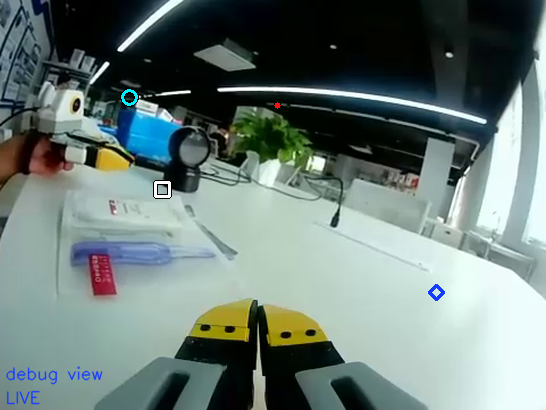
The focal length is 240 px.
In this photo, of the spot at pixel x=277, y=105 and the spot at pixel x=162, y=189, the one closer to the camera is the spot at pixel x=162, y=189.
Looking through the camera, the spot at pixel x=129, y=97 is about 510.4 cm away.
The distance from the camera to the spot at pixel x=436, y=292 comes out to 28.2 cm.
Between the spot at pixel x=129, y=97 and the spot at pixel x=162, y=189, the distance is 651.2 cm.
